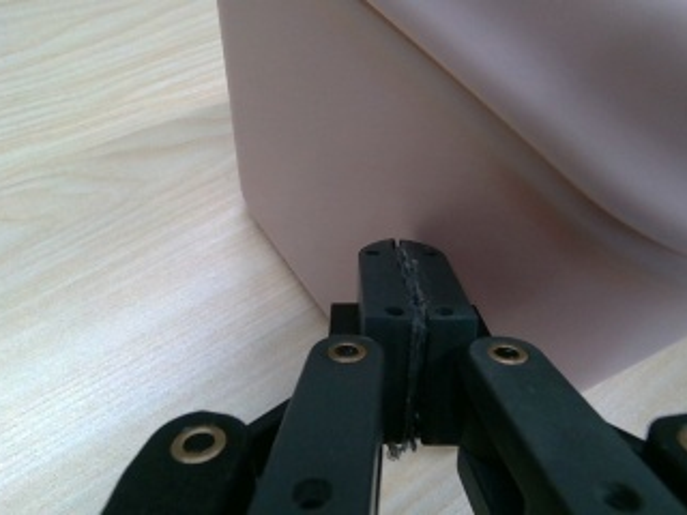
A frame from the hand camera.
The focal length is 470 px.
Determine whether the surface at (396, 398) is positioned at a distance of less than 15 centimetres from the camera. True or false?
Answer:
True.
